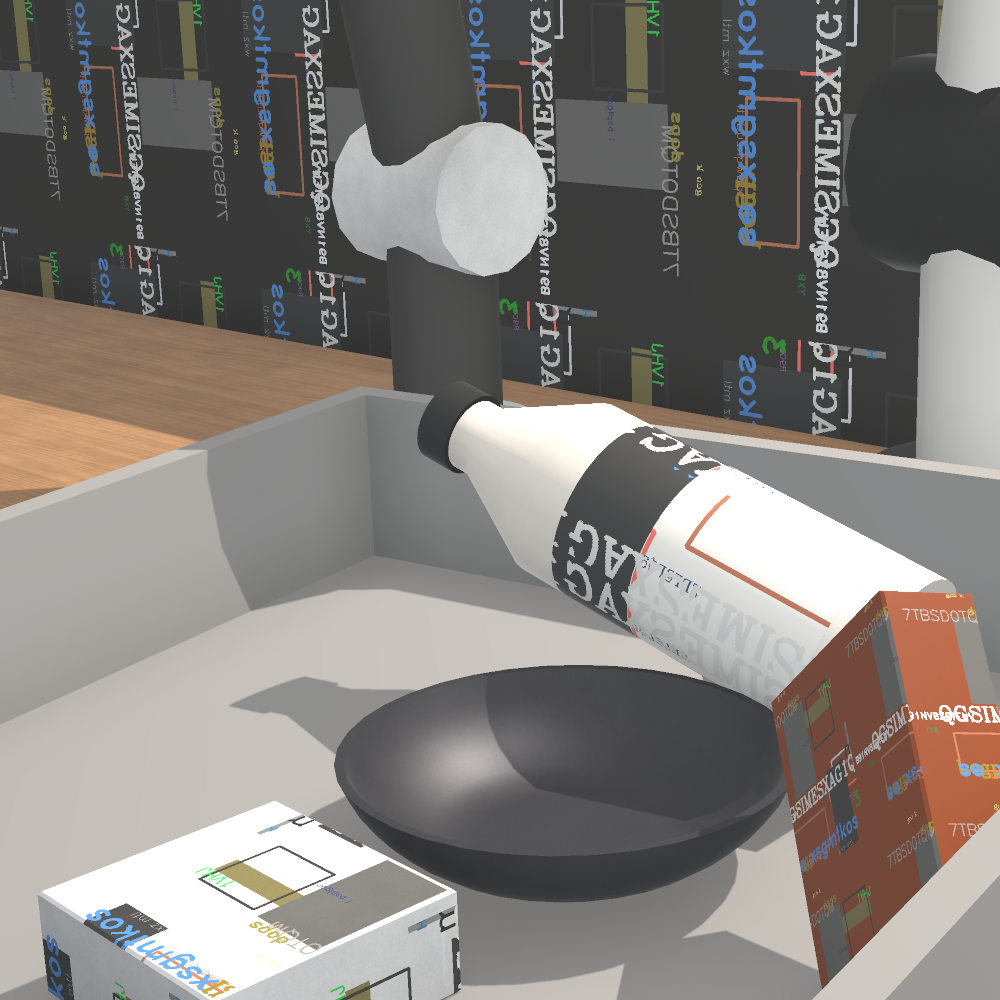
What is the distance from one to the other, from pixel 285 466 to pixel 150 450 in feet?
0.894

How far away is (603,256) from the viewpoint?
1124 millimetres

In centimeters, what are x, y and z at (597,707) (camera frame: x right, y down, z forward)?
(3.1, 6.7, 64.8)

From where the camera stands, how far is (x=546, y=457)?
0.654 meters

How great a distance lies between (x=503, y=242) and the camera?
0.925 m

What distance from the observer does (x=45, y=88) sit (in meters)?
1.448

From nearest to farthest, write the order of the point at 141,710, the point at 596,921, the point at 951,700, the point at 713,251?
the point at 951,700 < the point at 596,921 < the point at 141,710 < the point at 713,251

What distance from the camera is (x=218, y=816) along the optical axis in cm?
62.9

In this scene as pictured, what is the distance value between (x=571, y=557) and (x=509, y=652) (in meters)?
0.117

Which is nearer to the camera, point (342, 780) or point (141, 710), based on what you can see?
point (342, 780)

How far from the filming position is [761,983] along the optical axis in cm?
52.2

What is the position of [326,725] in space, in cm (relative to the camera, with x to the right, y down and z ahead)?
(-6.0, 7.8, 69.6)

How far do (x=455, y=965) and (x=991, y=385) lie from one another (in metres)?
0.397

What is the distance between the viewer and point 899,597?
483mm

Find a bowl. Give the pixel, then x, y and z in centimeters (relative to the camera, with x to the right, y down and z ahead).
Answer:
(565,779), at (2.1, 8.8, 63.4)

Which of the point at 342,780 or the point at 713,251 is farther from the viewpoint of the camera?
the point at 713,251

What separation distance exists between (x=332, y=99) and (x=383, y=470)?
17.89 inches

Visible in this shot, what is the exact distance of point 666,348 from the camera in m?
1.109
